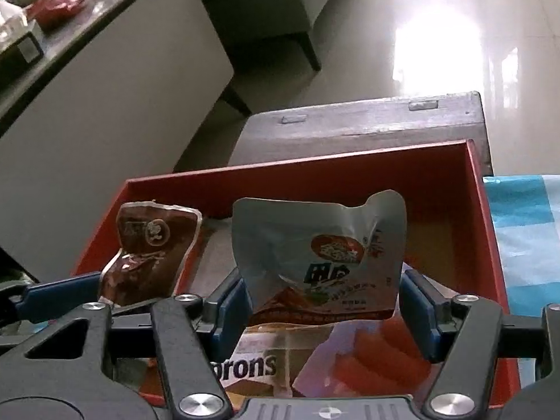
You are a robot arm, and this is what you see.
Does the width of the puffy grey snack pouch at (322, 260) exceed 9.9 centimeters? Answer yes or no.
No.
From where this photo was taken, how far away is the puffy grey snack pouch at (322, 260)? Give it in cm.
12.9
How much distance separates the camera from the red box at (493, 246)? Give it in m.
0.203
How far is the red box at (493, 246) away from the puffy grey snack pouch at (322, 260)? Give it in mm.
113
